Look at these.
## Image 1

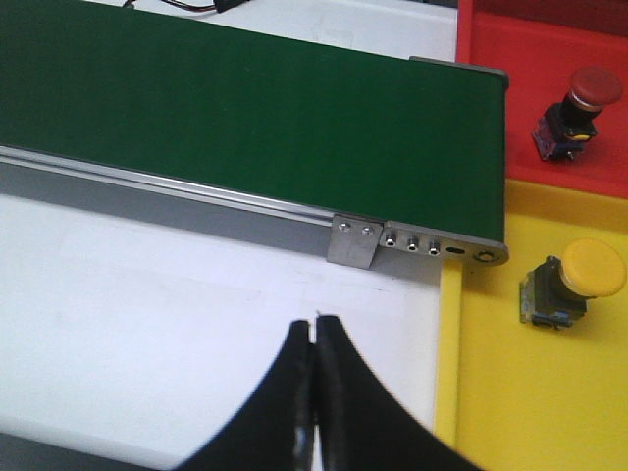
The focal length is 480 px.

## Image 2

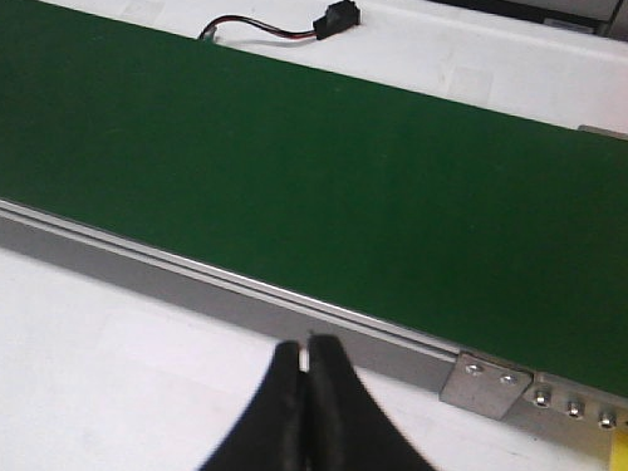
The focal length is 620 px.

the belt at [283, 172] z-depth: 342 millimeters.
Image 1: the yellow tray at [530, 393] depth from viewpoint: 328 millimeters.
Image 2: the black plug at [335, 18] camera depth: 493 millimeters.
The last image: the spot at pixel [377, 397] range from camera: 347 millimeters.
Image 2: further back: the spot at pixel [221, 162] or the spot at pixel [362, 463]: The spot at pixel [221, 162].
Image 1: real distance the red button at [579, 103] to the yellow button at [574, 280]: 159 millimeters.
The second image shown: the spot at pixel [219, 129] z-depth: 358 millimeters.
